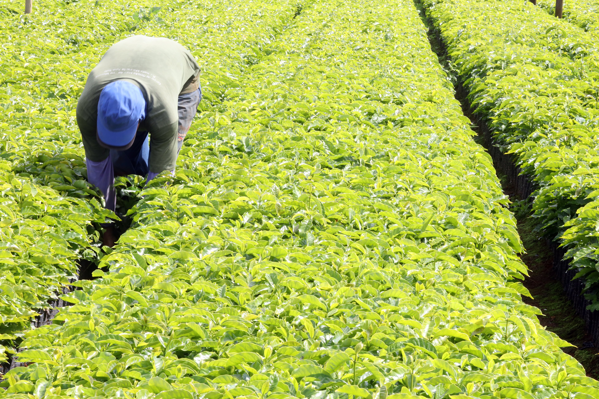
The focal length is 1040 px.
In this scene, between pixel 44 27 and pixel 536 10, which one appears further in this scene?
pixel 536 10

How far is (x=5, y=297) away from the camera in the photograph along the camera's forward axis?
5570 millimetres

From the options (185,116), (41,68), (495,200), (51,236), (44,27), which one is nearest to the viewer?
(51,236)

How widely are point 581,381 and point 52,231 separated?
364cm

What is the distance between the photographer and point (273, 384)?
13.8 ft

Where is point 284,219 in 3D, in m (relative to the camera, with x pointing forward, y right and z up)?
(6.99, -0.10, -0.14)

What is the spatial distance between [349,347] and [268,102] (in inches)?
274

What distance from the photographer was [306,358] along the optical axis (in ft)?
15.2

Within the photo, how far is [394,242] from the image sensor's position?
6715 mm

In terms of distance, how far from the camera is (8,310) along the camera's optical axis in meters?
5.55

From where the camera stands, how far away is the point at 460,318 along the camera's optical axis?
204 inches

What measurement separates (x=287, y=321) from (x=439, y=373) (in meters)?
1.04

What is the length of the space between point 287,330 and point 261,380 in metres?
0.75

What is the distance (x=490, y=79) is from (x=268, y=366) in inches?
418

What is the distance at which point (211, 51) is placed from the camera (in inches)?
632

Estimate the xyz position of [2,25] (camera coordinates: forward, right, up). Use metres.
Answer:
(18.19, -5.21, 3.06)

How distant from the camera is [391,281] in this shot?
227 inches

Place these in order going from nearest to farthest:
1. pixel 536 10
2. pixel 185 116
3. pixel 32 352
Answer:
pixel 32 352 → pixel 185 116 → pixel 536 10

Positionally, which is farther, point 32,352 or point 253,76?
point 253,76

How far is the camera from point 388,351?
15.5 feet

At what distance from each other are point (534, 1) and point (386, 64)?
18200 millimetres

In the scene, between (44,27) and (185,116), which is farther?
(44,27)

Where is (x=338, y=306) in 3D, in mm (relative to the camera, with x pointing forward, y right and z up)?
(5320, 200, -552)
